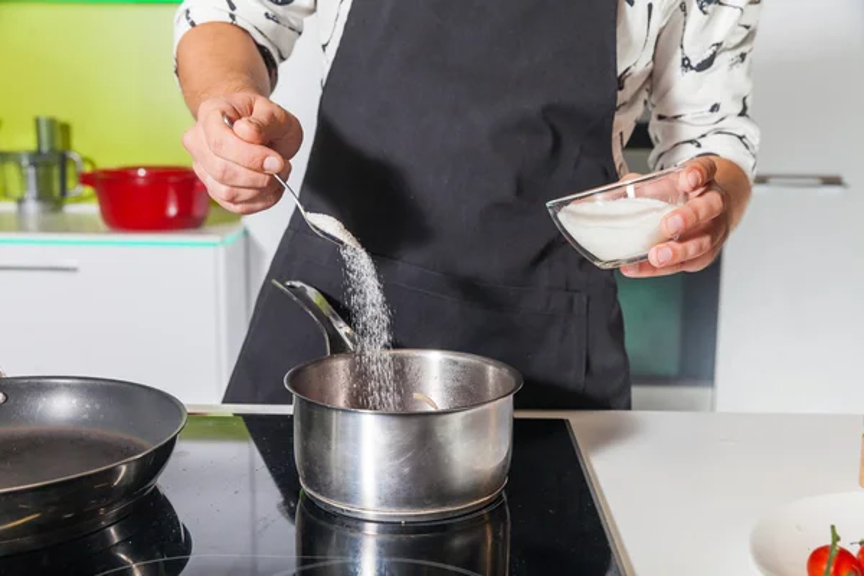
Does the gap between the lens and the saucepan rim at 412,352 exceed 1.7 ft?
yes
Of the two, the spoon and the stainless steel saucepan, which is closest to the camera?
the stainless steel saucepan
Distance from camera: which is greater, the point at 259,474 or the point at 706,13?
the point at 706,13
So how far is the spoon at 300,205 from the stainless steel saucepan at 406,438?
around 1.1 ft
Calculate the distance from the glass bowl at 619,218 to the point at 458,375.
around 0.6 ft
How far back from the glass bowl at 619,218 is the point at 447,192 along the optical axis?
around 0.7 ft
